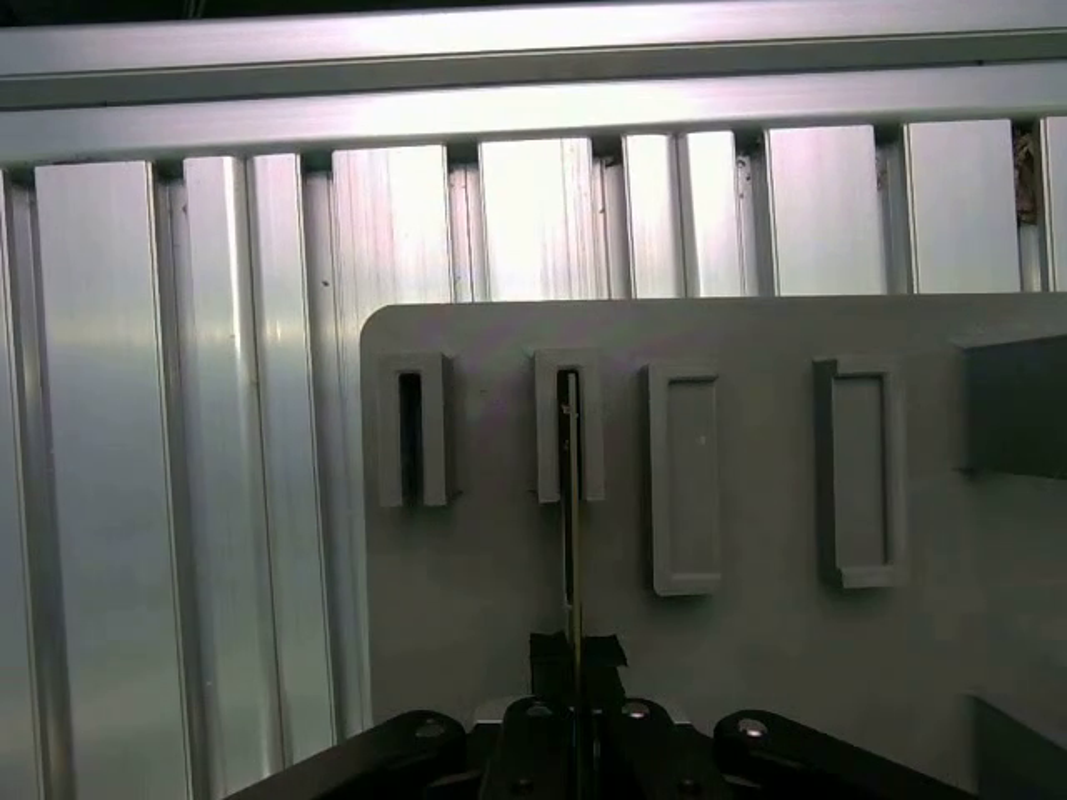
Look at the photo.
what depth is the grey fixture plate @ (872, 657) at
(Unit: millimeters) Number only. -> 175
Please estimate how far the grey fixture plate @ (872, 657) lies from the grey block @ (861, 437). (Unit: millimeters) Number only. -> 61
If you measured the grey block @ (861, 437) with a tape, what would you get along its longest side? (Unit: millimeters) Number only. -> 58
